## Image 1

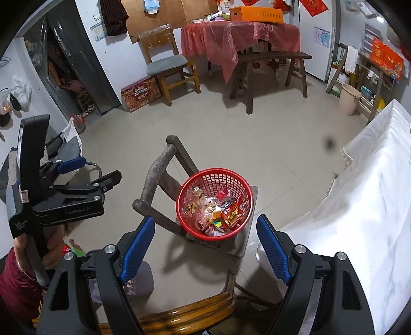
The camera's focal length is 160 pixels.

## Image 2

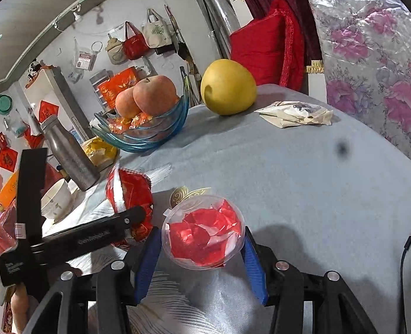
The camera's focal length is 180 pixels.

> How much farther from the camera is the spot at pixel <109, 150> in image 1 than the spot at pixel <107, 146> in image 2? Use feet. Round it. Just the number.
3
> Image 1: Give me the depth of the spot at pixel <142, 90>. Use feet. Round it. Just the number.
5
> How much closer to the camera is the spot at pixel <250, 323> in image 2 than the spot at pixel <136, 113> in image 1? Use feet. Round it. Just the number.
5
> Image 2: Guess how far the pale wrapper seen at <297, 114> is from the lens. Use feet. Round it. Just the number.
1
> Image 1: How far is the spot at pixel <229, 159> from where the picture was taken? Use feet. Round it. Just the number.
3
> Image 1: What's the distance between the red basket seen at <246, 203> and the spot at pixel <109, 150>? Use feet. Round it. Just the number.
5
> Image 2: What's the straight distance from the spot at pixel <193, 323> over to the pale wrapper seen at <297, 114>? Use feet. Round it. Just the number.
1
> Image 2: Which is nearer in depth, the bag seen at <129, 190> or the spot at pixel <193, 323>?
spot at pixel <193, 323>
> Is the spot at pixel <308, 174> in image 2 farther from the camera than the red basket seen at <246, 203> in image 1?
no
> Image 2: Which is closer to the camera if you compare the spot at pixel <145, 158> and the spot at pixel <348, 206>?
spot at pixel <348, 206>
